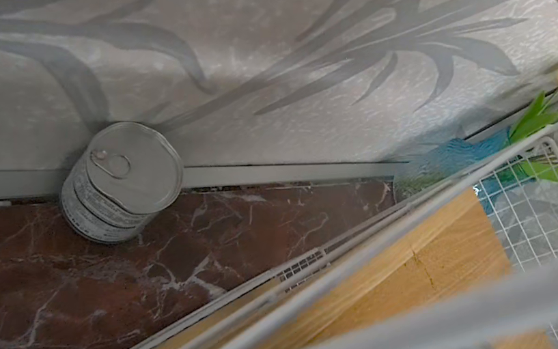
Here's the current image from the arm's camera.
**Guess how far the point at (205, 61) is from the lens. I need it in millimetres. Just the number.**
353

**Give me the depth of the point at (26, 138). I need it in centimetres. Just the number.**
37.8

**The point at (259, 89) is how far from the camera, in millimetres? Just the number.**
414

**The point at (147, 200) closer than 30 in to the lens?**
yes

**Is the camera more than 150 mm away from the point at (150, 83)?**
yes

